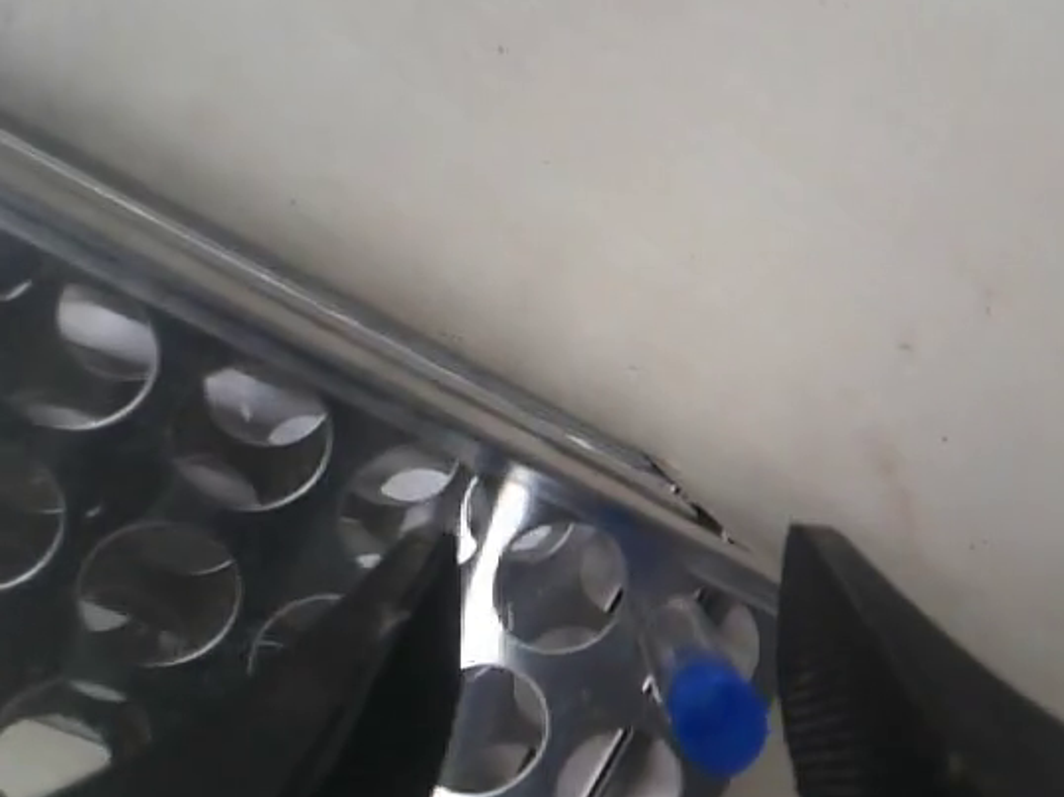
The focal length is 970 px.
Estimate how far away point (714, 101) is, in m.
0.243
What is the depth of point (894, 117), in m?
0.256
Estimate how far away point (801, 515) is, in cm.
26.3
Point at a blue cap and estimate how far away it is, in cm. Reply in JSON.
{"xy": [718, 714], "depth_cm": 12.6}
